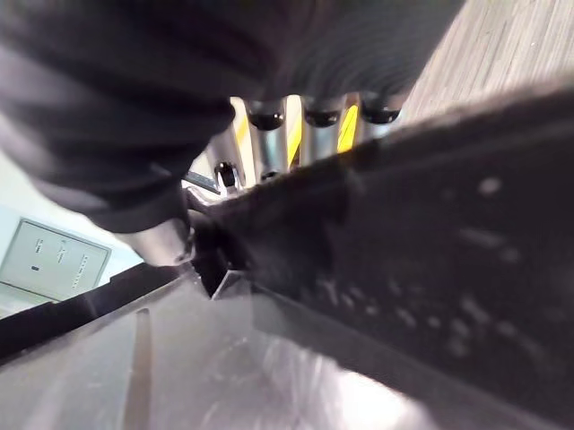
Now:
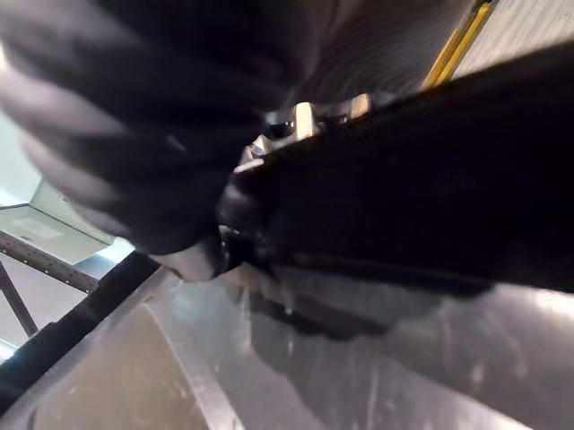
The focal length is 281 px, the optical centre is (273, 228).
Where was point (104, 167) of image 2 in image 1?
on the gripper
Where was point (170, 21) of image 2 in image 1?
on the gripper
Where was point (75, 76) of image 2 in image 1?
on the gripper
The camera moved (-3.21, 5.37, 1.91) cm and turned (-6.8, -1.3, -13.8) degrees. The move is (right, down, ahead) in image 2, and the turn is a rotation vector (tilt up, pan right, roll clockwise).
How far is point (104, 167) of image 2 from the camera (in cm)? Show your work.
In image 1: it moves with the camera, so can't triangulate
Depth ≈ 5.8 cm
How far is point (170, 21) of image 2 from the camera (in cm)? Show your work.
In image 1: it moves with the camera, so can't triangulate
Depth ≈ 4.1 cm
